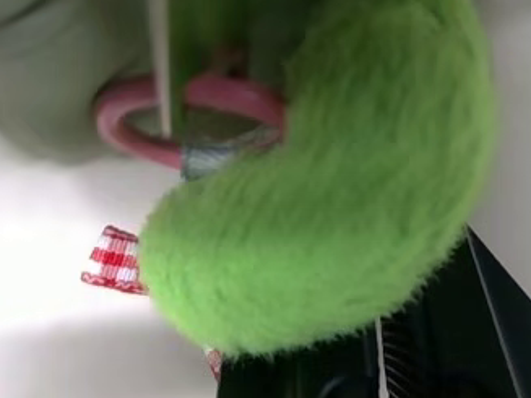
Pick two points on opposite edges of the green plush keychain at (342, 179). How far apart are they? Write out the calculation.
Physical size: about 4.2 cm
Edge pixels: (211, 343), (474, 17)
Size in the image = sqrt((474 - 211)^2 + (343 - 17)^2) = 419 px
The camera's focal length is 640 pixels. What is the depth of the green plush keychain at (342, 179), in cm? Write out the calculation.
Distance = focal length * physical size / size in the image = 640 * 4.2 / 419 = 6.4 cm
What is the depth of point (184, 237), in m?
0.063
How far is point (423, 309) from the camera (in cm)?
6.7
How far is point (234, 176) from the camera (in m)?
0.064
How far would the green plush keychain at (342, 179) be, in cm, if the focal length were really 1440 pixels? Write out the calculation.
Distance = focal length * physical size / size in the image = 1440 * 4.2 / 419 = 14.4 cm
